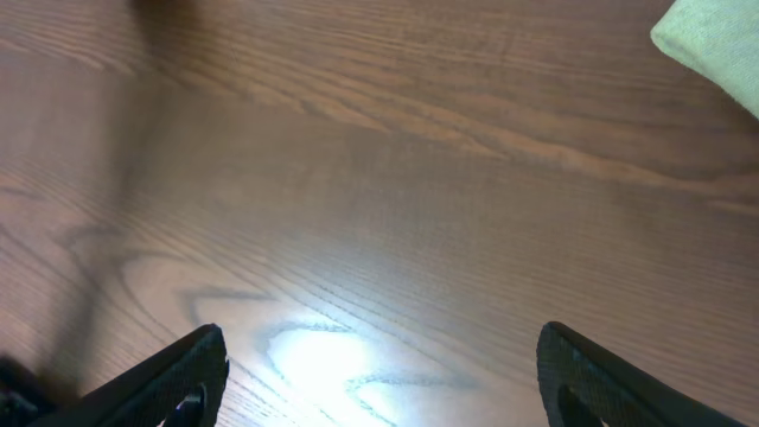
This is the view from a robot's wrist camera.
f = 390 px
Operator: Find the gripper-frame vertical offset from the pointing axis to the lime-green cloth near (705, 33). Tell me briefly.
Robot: Should be 0.073 m up.
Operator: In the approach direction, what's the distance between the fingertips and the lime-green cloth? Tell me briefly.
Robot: Approximately 0.224 m.
